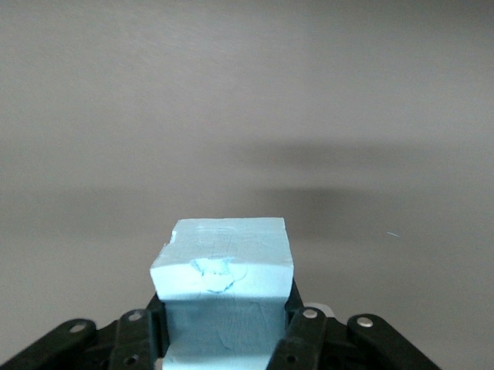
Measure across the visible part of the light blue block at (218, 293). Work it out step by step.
Actual size ~ 5.5 cm
Edge pixels: (158, 294), (289, 293)
Apparent size = sqrt((289 - 158)**2 + (294 - 293)**2) = 131 px
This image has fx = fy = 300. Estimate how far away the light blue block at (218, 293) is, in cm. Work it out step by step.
Distance from the camera = focal length * actual size / apparent size = 300 * 5.5 / 131 = 12.6 cm
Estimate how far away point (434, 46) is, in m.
0.333
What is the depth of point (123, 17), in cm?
32.9
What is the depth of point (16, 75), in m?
0.349
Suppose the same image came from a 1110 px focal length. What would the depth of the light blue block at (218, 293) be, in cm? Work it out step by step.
Distance from the camera = focal length * actual size / apparent size = 1110 * 5.5 / 131 = 46.6 cm
